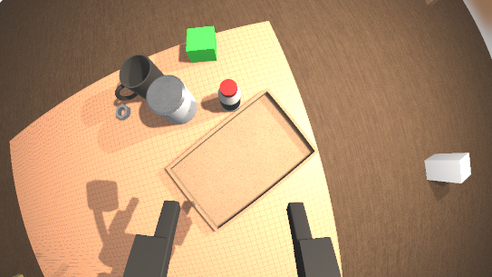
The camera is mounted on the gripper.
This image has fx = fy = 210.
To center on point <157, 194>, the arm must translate left.
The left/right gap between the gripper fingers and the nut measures 27.3 centimeters to the left.
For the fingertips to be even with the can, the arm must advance 22.2 centimeters.
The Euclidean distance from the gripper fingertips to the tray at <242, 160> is 28.5 centimeters.
